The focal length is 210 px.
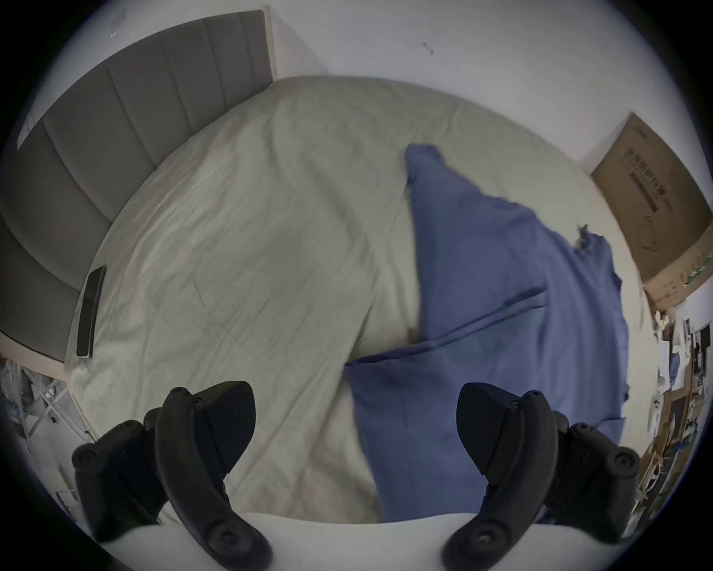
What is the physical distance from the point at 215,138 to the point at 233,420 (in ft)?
1.666

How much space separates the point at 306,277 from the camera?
18.5 cm

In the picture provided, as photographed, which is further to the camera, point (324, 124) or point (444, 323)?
point (324, 124)

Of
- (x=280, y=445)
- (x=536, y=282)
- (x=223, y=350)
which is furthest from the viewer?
(x=536, y=282)

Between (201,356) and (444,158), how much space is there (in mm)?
407

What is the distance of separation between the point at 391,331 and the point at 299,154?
0.275 m

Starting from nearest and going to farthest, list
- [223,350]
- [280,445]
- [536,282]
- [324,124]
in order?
[280,445] < [223,350] < [536,282] < [324,124]

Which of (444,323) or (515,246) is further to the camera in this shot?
(515,246)

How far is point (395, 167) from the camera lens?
0.257m

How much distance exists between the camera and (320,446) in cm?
12.9

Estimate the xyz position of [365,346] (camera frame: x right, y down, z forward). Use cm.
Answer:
(0.7, 4.7, 16.3)

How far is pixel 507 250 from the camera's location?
0.209 meters

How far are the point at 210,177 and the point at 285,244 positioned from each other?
20.6cm

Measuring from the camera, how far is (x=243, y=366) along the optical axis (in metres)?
0.151

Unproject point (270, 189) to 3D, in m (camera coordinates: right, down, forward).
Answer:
(-0.107, -0.120, 0.231)

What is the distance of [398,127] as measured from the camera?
1.039 feet

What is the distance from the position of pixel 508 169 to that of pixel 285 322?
1.488 ft

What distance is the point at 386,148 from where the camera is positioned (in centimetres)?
27.8

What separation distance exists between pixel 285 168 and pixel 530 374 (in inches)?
14.94

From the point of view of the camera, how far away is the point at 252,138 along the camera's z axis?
0.956ft

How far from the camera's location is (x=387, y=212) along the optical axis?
0.220 meters

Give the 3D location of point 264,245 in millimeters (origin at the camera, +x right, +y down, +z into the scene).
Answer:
(-93, -41, 198)

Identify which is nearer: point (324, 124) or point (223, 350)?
point (223, 350)
